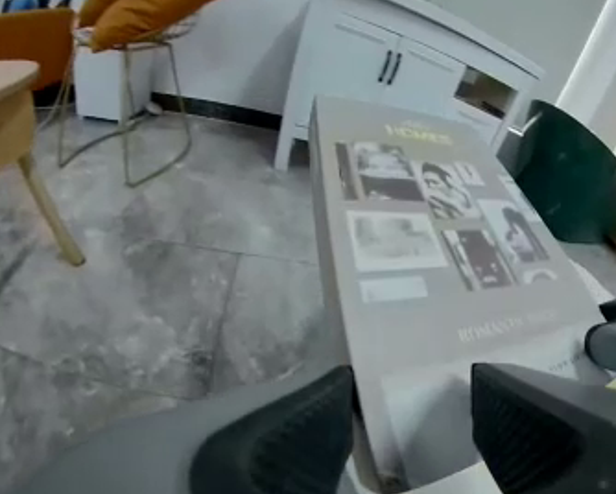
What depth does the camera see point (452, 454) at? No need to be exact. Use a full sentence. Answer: The distance from the camera to point (452, 454) comes out to 8 centimetres.
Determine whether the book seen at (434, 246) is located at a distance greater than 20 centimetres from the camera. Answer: No.
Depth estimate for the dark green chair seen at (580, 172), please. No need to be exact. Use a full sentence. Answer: The dark green chair seen at (580, 172) is at a depth of 91 centimetres.
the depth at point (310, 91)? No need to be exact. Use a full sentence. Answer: From the viewpoint of this photo, point (310, 91) is 97 centimetres away.
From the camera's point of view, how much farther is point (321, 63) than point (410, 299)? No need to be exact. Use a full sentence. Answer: Point (321, 63) is more remote from the camera than point (410, 299) by 80 centimetres.
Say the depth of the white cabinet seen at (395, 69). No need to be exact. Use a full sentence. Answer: The white cabinet seen at (395, 69) appears at a camera distance of 88 centimetres.
